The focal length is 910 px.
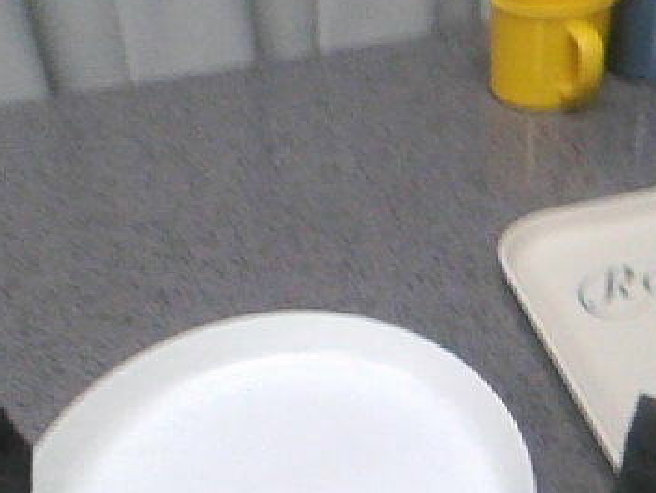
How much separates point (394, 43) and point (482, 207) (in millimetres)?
222

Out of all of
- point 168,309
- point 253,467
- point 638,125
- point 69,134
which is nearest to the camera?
point 253,467

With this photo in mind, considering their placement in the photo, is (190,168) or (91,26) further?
(91,26)

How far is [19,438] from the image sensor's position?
0.343 ft

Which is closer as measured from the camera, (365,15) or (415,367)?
(415,367)

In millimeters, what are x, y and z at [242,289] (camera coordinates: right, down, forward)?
(-43, 21, 455)

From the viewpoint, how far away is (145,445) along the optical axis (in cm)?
37.4

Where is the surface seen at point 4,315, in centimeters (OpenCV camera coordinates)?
(-16.1, 3.4, 45.4)

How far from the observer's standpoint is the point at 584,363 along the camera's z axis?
1.264 ft

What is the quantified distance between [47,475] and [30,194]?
0.783ft

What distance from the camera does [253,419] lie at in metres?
0.382

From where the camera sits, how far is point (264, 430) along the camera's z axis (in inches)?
14.84

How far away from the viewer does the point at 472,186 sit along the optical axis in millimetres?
504

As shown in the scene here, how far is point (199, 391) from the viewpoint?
39.3 centimetres

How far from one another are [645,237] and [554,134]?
0.379ft

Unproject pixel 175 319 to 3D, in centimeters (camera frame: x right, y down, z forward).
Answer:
(-7.4, 3.5, 44.2)

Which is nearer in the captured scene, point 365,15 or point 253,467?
point 253,467

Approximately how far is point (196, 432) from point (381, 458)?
79 millimetres

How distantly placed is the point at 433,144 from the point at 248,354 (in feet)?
0.677

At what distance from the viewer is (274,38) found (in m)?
0.664

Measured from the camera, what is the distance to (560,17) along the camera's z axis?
0.522 metres

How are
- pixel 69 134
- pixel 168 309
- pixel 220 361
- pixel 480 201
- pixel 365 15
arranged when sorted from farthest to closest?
pixel 365 15
pixel 69 134
pixel 480 201
pixel 168 309
pixel 220 361

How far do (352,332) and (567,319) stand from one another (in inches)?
3.84
